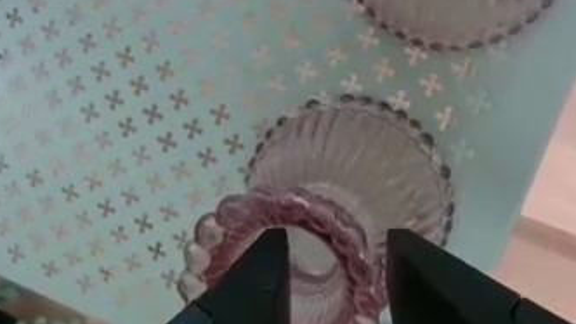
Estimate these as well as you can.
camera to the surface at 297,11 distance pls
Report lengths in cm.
About 18cm.
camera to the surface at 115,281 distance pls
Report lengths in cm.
About 21cm.
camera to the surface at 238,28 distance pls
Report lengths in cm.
About 19cm.
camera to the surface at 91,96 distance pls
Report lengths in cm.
About 20cm.
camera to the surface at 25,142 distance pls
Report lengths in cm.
About 21cm.
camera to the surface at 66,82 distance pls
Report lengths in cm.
About 21cm.
